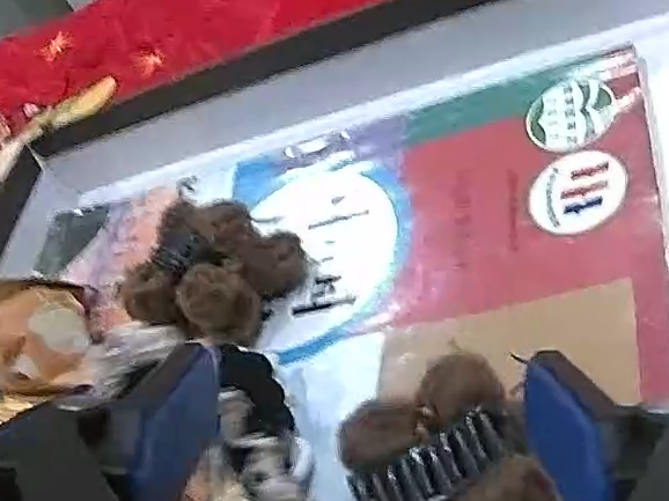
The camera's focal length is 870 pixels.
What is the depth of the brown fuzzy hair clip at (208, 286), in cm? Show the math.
Real size ≈ 4.1 cm
Endpoints: (183, 331), (250, 215)
Size in pixels = √((250 − 183)² + (331 − 215)²) = 134 px
Distance = focal length × real size / size in pixels = 870 × 4.1 / 134 = 26.6 cm
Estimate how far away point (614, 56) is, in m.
0.274
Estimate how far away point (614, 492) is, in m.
0.091
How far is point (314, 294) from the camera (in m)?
0.268
